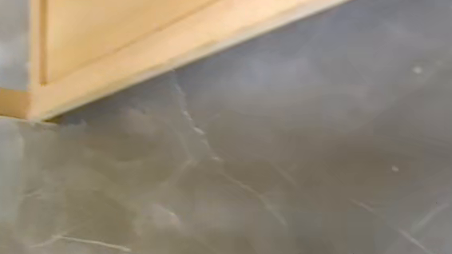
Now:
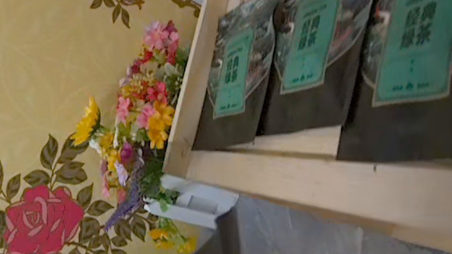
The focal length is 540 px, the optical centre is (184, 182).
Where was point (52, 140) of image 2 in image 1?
out of view
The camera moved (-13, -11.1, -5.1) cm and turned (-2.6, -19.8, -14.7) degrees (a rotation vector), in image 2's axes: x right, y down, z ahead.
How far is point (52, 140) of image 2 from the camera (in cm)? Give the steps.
Same point in image 1: out of view, so can't triangulate
Estimated depth ≈ 79.1 cm
